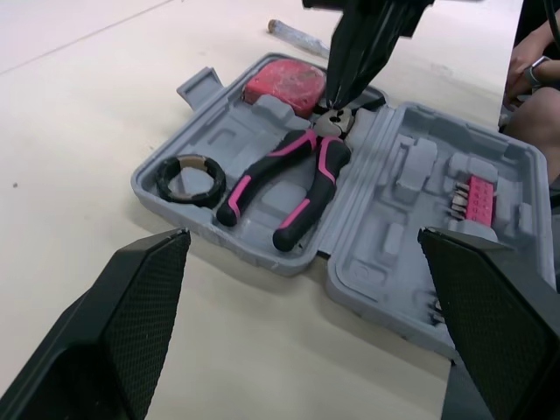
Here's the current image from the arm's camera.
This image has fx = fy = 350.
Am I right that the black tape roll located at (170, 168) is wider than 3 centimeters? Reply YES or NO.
YES
